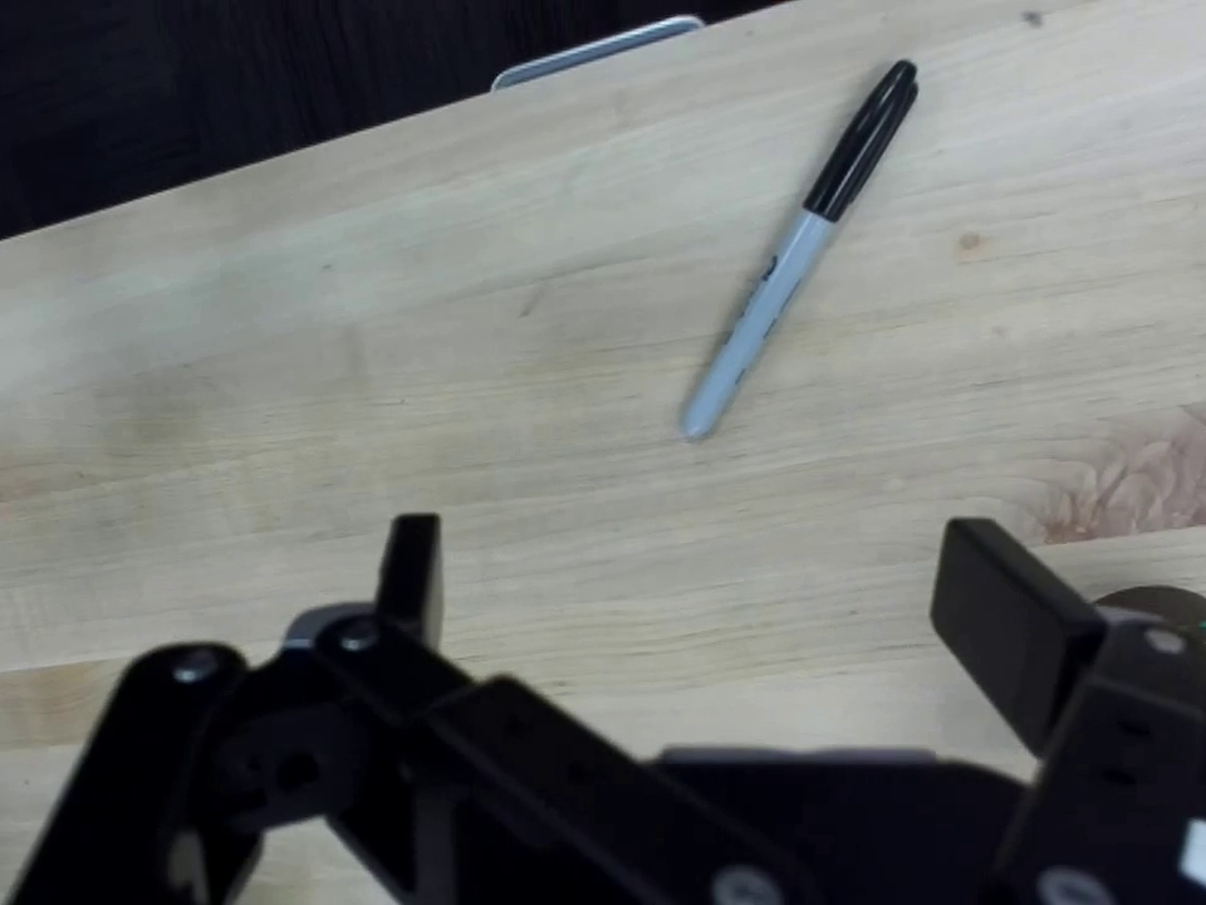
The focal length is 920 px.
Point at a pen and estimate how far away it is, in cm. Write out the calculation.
Position in the image: (885, 108)
Opposite edges: (684, 434), (912, 62)
Size in the image = sqrt((912 - 684)**2 + (434 - 62)**2) = 436 px
Physical size ~ 14.0 cm
Distance = focal length * physical size / size in the image = 920 * 14.0 / 436 = 29.5 cm
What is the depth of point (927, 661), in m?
0.344
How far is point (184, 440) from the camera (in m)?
0.399
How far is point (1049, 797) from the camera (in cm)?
7.9
